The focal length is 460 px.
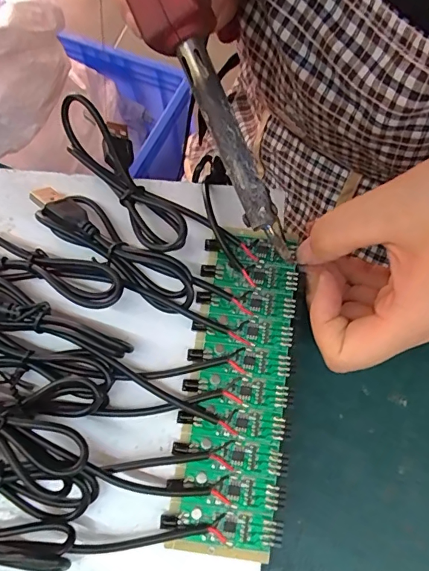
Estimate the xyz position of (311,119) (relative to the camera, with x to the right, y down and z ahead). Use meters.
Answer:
(0.054, -0.091, 0.254)

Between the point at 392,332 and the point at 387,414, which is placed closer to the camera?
the point at 392,332

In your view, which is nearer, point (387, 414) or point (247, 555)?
point (247, 555)

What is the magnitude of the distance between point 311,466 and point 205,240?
0.121 m

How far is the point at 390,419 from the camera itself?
0.730 ft

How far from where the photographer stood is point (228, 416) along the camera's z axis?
7.65 inches

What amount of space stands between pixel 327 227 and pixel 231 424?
93mm

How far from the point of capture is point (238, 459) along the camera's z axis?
0.188 m

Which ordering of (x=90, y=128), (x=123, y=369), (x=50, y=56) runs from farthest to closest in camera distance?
(x=90, y=128)
(x=50, y=56)
(x=123, y=369)

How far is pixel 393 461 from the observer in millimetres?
216

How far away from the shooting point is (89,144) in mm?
770

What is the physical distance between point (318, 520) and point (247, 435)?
6.1 centimetres

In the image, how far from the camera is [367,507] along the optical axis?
209 mm

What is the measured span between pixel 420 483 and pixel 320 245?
0.411 feet

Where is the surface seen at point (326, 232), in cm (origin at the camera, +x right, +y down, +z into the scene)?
(4.7, -2.2, 19.1)

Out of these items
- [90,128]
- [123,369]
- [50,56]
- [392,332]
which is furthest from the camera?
[90,128]

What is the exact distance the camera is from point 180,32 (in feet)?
0.608

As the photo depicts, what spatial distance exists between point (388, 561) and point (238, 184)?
0.599ft

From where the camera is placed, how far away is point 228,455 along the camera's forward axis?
0.619ft

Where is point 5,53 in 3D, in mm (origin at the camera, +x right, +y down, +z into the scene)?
(-264, -292, 598)

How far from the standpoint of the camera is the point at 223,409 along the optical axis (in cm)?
19.5

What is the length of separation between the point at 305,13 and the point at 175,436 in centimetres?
20.5

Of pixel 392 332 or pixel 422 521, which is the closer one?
pixel 392 332
